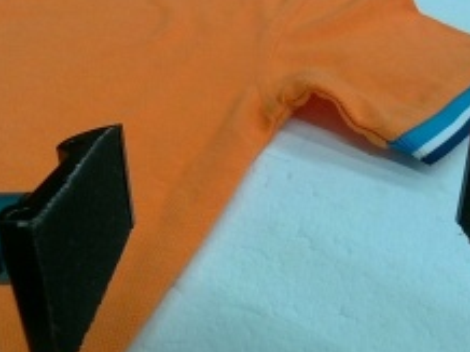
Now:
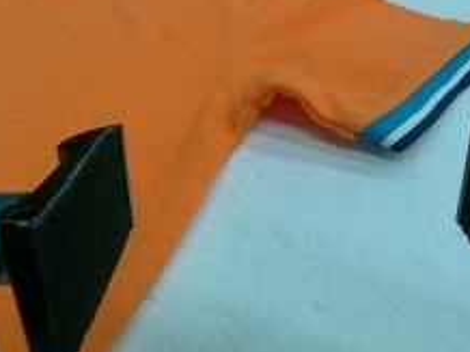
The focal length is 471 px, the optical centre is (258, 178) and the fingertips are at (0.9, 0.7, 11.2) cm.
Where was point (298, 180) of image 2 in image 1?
[328, 183]
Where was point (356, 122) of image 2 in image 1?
[389, 130]
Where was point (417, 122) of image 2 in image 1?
[448, 135]
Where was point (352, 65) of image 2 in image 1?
[385, 73]
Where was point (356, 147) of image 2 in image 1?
[387, 156]
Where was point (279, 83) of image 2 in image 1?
[315, 84]
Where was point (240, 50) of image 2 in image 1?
[274, 48]
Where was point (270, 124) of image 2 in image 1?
[302, 124]
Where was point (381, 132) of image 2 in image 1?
[413, 143]
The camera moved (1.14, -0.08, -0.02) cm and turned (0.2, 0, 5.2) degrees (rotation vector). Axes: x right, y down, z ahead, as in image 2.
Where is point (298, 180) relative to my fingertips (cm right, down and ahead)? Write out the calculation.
In image 1: (328, 183)
Lens distortion: small
Without the rotation = (328, 183) rotated by (-0.2, 0, -5.2) degrees = (328, 178)
Parallax in x = 328 - 298 = 30 px
Pixels from centre = 328 - 258 = 70 px
Depth = (focal length * move right - pixels from centre * move ahead) / parallax = (471 * 1.14 - 70 * (-0.02)) / 30 = (536.94 - (-1.4)) / 30 = 538.34 / 30 = 17.9 cm
Right of the camera = (x - centre x) * depth / focal length = (298 - 258) * 17.9 / 471 = 1.5 cm
Down from the camera = (y - centre y) * depth / focal length = (180 - 178) * 17.9 / 471 = 0.1 cm
Offset = (right, down, depth) - fingertips = (1.5, 0.1, 17.9) - (0.9, 0.7, 11.2) = (0.6, -0.6, 6.7) cm
Between the fingers? no
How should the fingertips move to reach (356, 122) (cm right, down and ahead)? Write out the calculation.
In image 1: (389, 130)
Lens distortion: small
Without the rotation = (389, 130) rotated by (-0.2, 0, -5.2) degrees = (384, 120)
Parallax in x = 384 - 356 = 28 px
Pixels from centre = 384 - 258 = 126 px
Depth = (focal length * move right - pixels from centre * move ahead) / parallax = (471 * 1.14 - 126 * (-0.02)) / 28 = (536.94 - (-2.52)) / 28 = 539.46 / 28 = 19.3 cm
Right of the camera = (x - centre x) * depth / focal length = (356 - 258) * 19.3 / 471 = 4.0 cm
Down from the camera = (y - centre y) * depth / focal length = (122 - 178) * 19.3 / 471 = -2.3 cm
Offset = (right, down, depth) - fingertips = (4.0, -2.3, 19.3) - (0.9, 0.7, 11.2) = (3.1, -3.0, 8.1) cm
Between the fingers? no
